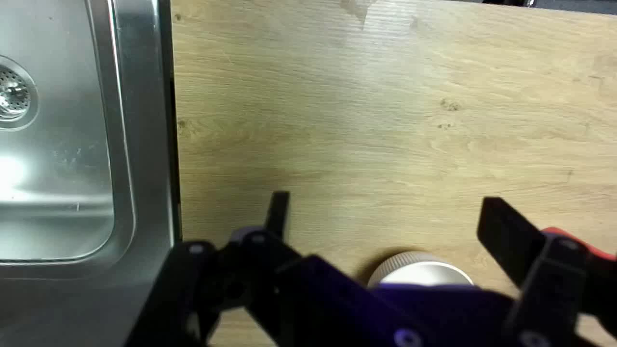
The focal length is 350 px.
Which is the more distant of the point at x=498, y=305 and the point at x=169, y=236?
the point at x=169, y=236
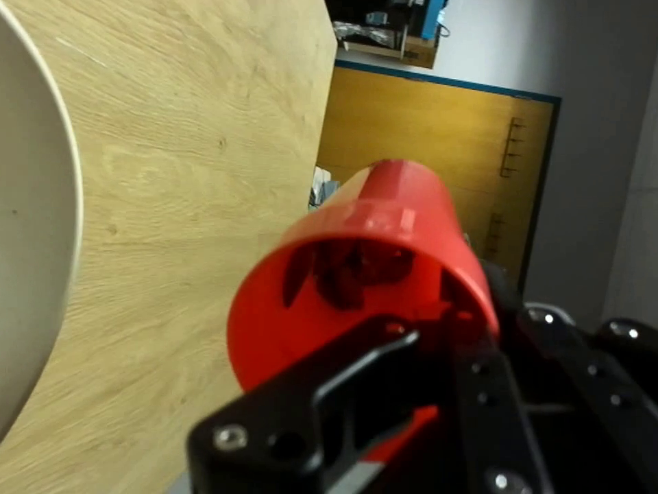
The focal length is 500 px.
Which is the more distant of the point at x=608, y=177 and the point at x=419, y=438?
the point at x=608, y=177
